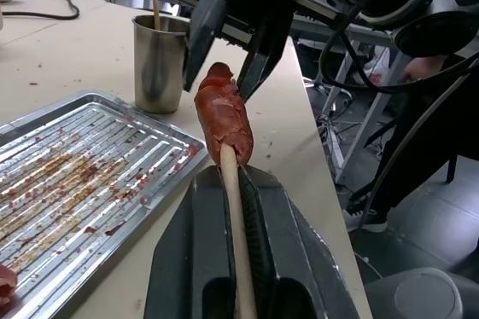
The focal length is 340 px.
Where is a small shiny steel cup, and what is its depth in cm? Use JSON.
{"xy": [159, 50], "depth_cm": 31.7}
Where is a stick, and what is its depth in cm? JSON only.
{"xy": [246, 310], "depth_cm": 6.5}
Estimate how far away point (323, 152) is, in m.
0.34
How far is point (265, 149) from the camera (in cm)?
32.7
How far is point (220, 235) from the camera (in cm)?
6.5
